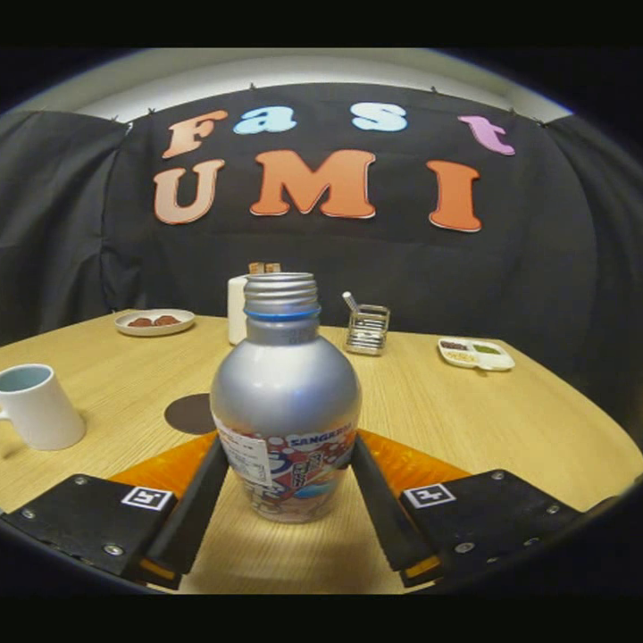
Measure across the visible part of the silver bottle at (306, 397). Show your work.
True size ≈ 6.1 cm
Edge pixels: (210, 397), (360, 397)
Size in pixels = 360 − 210 = 150 px
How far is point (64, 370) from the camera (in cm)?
40.0
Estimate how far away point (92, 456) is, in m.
0.217
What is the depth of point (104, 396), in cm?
33.9
